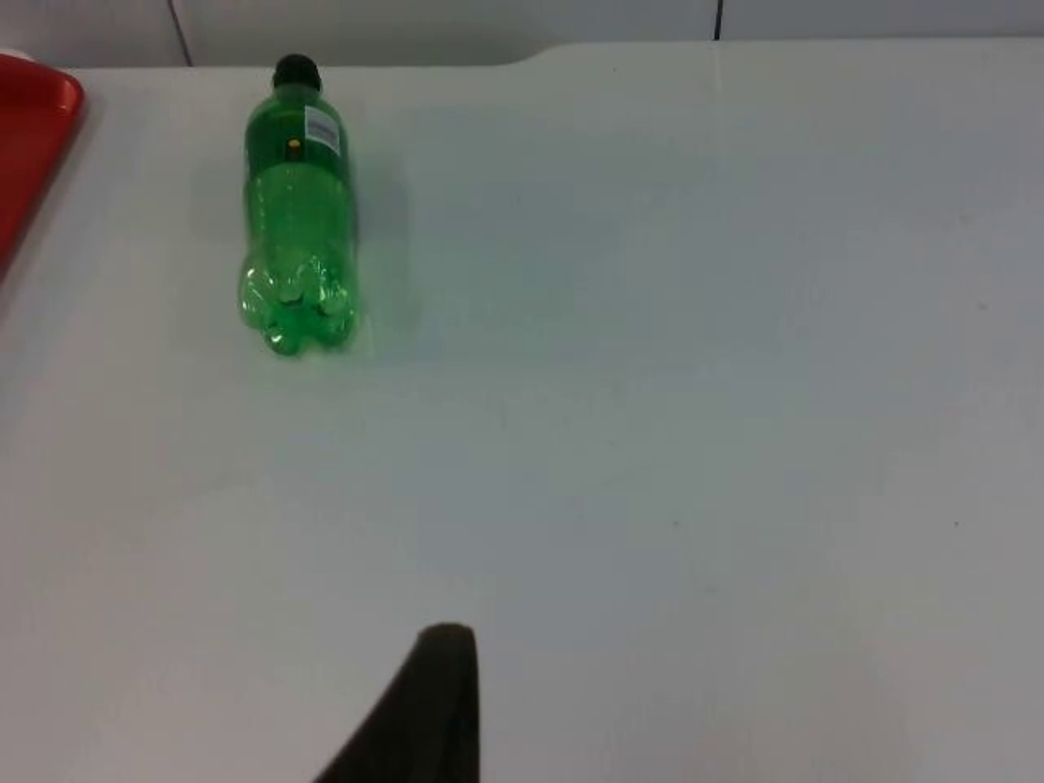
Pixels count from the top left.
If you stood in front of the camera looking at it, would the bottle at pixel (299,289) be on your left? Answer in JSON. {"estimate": "no"}
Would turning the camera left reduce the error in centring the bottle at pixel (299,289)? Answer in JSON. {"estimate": "yes"}
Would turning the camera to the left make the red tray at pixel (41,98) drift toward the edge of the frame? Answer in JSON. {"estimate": "no"}
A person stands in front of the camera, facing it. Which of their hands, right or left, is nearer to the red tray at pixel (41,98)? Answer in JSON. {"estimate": "right"}
